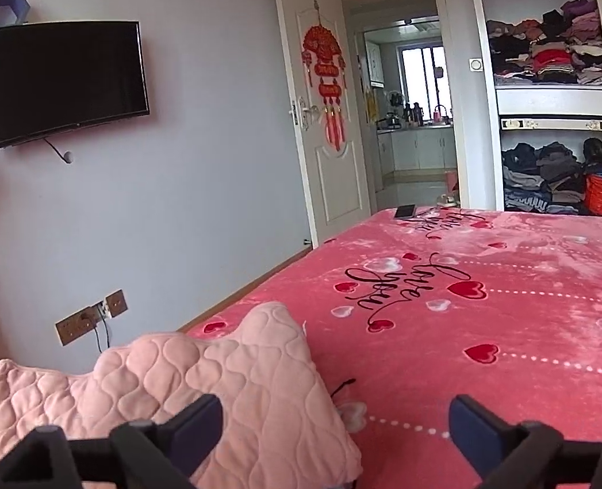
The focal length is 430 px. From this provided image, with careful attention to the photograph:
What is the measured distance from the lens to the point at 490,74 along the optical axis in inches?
81.70

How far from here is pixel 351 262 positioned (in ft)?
3.536

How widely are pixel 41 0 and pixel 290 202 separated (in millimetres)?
1783

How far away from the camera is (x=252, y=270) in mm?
2284

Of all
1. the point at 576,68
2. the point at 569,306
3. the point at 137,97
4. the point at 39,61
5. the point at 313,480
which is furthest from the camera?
the point at 576,68

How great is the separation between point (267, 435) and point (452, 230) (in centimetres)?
106.8

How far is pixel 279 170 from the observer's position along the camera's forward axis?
2.473 metres

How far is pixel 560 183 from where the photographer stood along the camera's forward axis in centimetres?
215.9

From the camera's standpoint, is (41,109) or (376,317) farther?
(41,109)

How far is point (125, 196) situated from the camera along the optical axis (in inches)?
65.14

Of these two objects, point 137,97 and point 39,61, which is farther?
point 137,97

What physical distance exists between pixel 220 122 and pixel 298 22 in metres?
0.970

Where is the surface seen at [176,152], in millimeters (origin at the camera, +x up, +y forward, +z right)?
(425, 1872, -566)

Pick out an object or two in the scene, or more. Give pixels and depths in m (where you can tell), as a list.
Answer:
- open wardrobe (545,126): 2.098 m
- bedspread (540,333): 0.598 m
- phone (406,211)

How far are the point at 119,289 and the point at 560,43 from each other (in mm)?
2639

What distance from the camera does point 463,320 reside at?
0.686 m

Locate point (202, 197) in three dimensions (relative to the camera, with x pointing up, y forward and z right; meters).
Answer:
(0.231, 2.003, -0.471)

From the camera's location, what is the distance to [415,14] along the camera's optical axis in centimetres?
306.1
